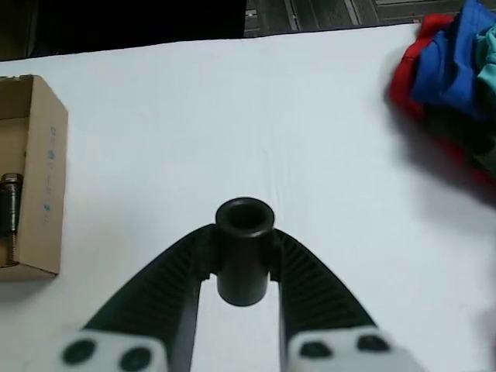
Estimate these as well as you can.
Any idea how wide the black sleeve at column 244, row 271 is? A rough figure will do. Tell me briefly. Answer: Best guess: 2 cm.
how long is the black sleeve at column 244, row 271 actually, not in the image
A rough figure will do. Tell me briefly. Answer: 4 cm.
